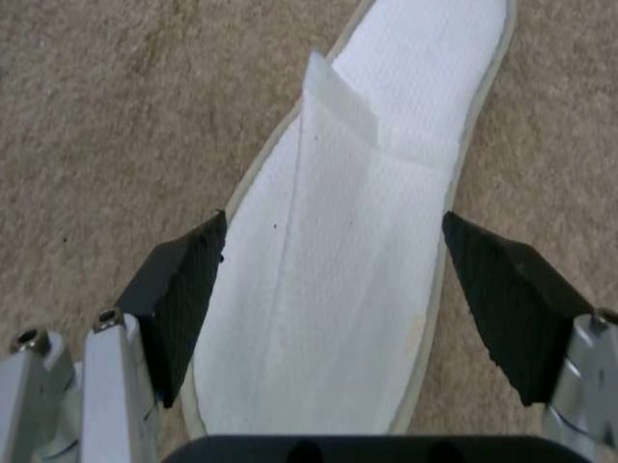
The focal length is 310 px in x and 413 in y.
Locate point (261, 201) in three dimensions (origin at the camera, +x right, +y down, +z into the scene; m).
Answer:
(-0.025, -0.012, 0.161)

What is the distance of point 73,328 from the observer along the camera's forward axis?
6.18 inches

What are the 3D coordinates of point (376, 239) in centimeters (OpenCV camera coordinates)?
(3.2, 0.3, 15.1)

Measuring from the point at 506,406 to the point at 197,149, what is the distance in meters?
0.200

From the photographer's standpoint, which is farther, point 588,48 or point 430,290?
point 588,48

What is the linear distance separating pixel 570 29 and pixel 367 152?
19.0 centimetres

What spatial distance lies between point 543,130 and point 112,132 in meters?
0.270

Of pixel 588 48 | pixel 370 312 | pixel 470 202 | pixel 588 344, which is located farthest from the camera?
pixel 588 48

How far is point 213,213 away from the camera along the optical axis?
0.579ft

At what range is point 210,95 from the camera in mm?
195

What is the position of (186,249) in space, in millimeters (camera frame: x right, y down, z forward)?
(-39, 4, 98)

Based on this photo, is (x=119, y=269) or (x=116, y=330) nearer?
(x=116, y=330)

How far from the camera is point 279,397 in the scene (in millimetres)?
128

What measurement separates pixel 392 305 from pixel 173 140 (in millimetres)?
143

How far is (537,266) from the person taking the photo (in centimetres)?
9.1

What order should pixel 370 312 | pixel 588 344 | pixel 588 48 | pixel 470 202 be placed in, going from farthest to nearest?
pixel 588 48
pixel 470 202
pixel 370 312
pixel 588 344

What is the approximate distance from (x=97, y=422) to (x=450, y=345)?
159 mm

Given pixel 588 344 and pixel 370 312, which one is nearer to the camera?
pixel 588 344

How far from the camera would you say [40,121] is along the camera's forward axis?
182 mm

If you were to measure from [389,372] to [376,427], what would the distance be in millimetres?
18

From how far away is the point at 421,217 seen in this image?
161 millimetres

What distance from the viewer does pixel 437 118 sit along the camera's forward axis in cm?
17.6

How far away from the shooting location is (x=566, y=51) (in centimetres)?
22.0
